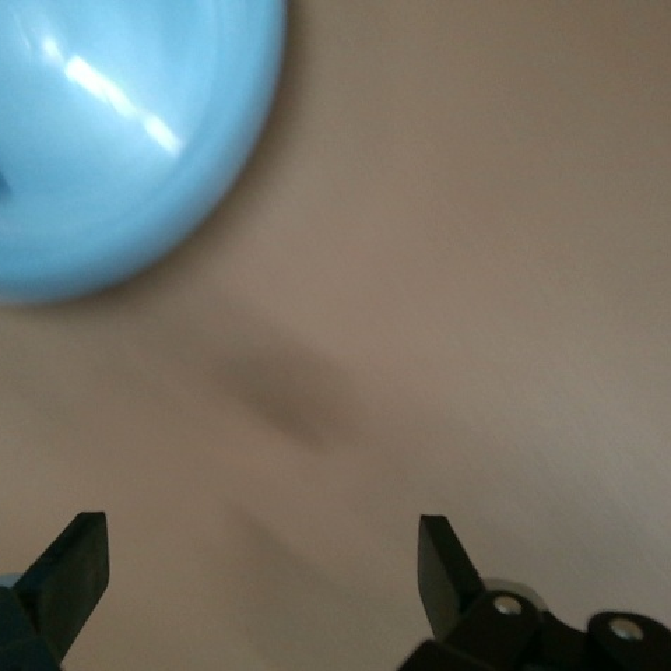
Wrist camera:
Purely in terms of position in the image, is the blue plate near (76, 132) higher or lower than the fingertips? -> higher
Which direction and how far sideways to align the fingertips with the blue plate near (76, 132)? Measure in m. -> left 0.074 metres
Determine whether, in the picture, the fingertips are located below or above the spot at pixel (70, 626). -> above
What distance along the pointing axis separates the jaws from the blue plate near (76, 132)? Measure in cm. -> 5.3 centimetres
